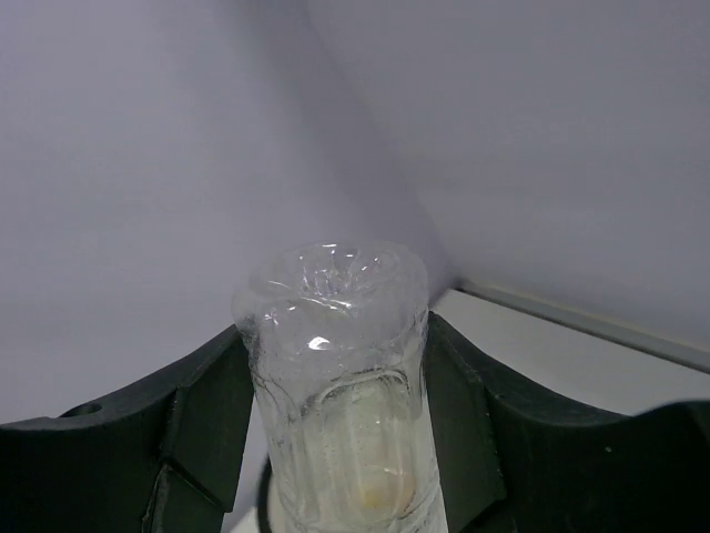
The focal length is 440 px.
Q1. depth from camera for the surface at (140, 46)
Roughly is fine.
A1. 54 cm

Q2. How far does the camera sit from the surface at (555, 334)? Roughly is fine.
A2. 68 cm

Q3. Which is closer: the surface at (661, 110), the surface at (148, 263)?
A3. the surface at (661, 110)

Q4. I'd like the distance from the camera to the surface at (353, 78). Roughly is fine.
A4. 69 cm

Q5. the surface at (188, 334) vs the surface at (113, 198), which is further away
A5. the surface at (188, 334)

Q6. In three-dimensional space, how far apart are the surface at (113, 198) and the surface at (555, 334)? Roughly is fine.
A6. 66 cm

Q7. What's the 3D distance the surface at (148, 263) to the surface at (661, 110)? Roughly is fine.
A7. 61 cm

